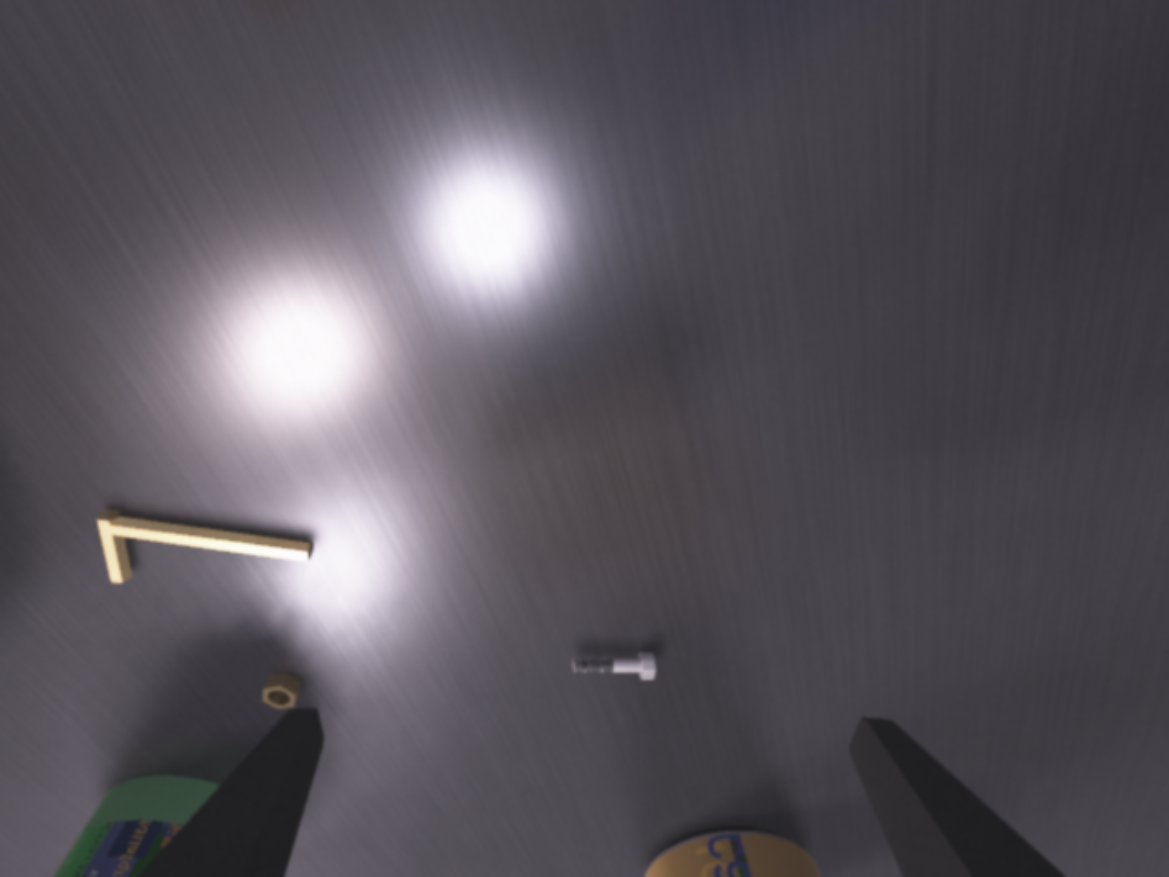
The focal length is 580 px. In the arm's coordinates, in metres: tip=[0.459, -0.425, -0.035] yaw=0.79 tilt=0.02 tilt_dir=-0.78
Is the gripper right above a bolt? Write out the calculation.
Bolt: at (620, 664)
Spot straight below the gripper: (567, 512)
Gap right in the picture ≈ 0.017 m
Gap up in the picture ≈ -0.050 m
Picture right, in the arm's axes = (cos(yaw), sin(yaw)) = (cos(0.79), sin(0.79)) = (0.704, 0.710)
Picture up, in the arm's axes = (-sin(yaw), cos(yaw)) = (-0.710, 0.704)
Move = gap right × picture right + gap up × picture up = 0.017 × (0.704, 0.710) + (-0.050) × (-0.710, 0.704) = (0.047, -0.023) m
Goal = tip + move = (0.459, -0.425) + (0.047, -0.023) = (0.506, -0.448) m
Length of the move = √(0.047² + (-0.023)²) = 0.052 m
Lined up (within 0.02 m)? 0.052 ≥ 0.02, so no
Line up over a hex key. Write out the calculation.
Hex key: at (187, 534)
Spot straight below the gripper: (567, 512)
Gap right in the picture ≈ -0.098 m
Gap up in the picture ≈ -0.006 m
Picture right, in the arm's axes = (cos(yaw), sin(yaw)) = (cos(0.79), sin(0.79)) = (0.704, 0.710)
Picture up, in the arm's axes = (-sin(yaw), cos(yaw)) = (-0.710, 0.704)
Move = gap right × picture right + gap up × picture up = -0.098 × (0.704, 0.710) + (-0.006) × (-0.710, 0.704) = (-0.065, -0.074) m
Goal = tip + move = (0.459, -0.425) + (-0.065, -0.074) = (0.394, -0.499) m
Length of the move = √((-0.065)² + (-0.074)²) = 0.098 m
Lined up before moving (within 0.02 m)? 0.098 ≥ 0.02, so no
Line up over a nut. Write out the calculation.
Nut: at (282, 691)
Spot straight below the gripper: (567, 512)
Gap right in the picture ≈ -0.087 m
Gap up in the picture ≈ -0.071 m
Picture right, in the arm's axes = (cos(yaw), sin(yaw)) = (cos(0.79), sin(0.79)) = (0.704, 0.710)
Picture up, in the arm's axes = (-sin(yaw), cos(yaw)) = (-0.710, 0.704)
Move = gap right × picture right + gap up × picture up = -0.087 × (0.704, 0.710) + (-0.071) × (-0.710, 0.704) = (-0.011, -0.112) m
Goal = tip + move = (0.459, -0.425) + (-0.011, -0.112) = (0.448, -0.537) m
Length of the move = √((-0.011)² + (-0.112)²) = 0.113 m
Lined up before moving (within 0.02 m)? 0.113 ≥ 0.02, so no
